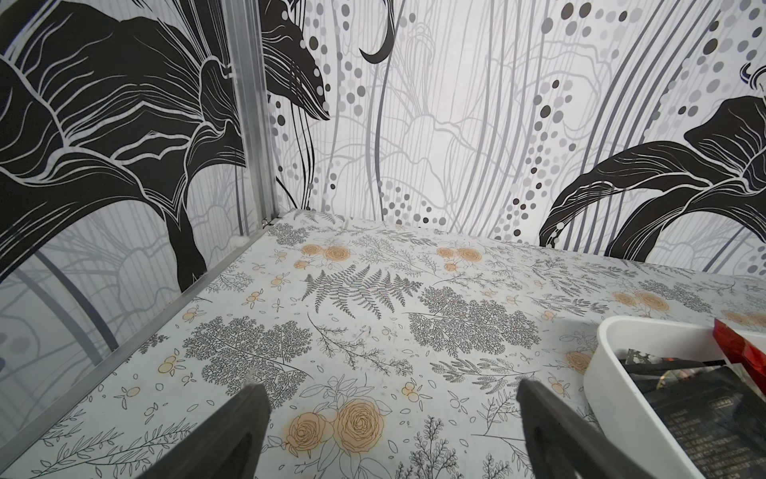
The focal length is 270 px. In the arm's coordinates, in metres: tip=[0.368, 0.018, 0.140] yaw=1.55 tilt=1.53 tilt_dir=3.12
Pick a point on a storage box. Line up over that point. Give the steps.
Storage box: at (613, 394)
Spot straight below the gripper: below the picture
Error right in the picture ≈ 0.190 m
Error up in the picture ≈ 0.071 m
Picture right, in the arm's axes = (cos(yaw), sin(yaw)) = (cos(1.55), sin(1.55)) = (0.021, 1.000)
Picture up, in the arm's axes = (-sin(yaw), cos(yaw)) = (-1.000, 0.021)
Move = error right × picture right + error up × picture up = 0.190 × (0.021, 1.000) + 0.071 × (-1.000, 0.021) = (-0.067, 0.191) m
Goal = tip + move = (0.368, 0.018) + (-0.067, 0.191) = (0.301, 0.209) m
Distance to move = √((-0.067)² + 0.191²) = 0.202 m
Lined up to begin with (within 0.02 m)? 0.202 ≥ 0.02, so no
